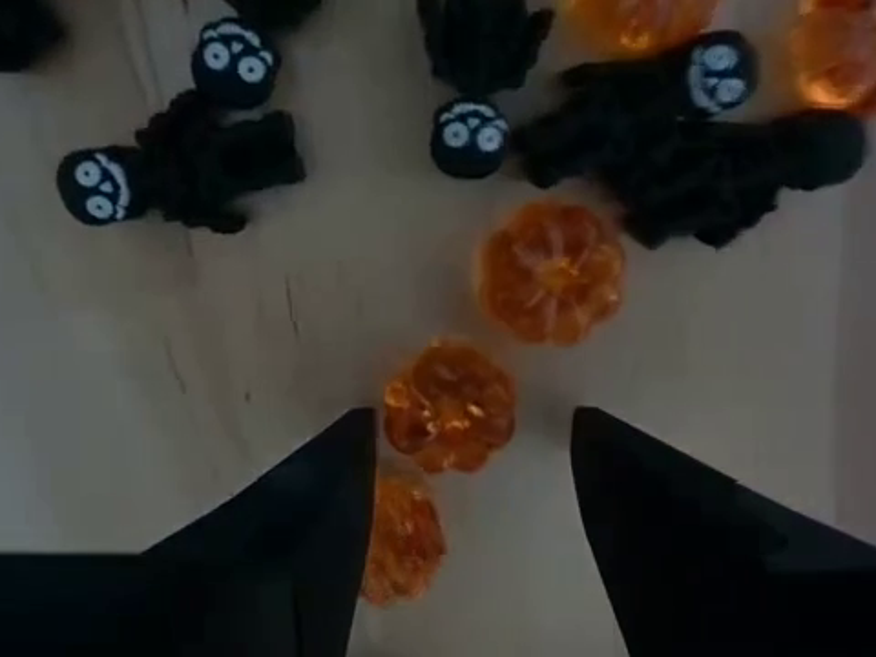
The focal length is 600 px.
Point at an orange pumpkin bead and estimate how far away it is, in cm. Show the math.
Pixel: (634, 28)
Endpoints: (577, 28), (705, 28)
Span in pixels = 705 - 577 = 128 px
True span ~ 1.8 cm
Distance from the camera = focal length * true span / span in pixels = 600 * 1.8 / 128 = 8.4 cm
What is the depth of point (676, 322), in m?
0.10
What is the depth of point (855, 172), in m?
0.09
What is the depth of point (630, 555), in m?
0.08
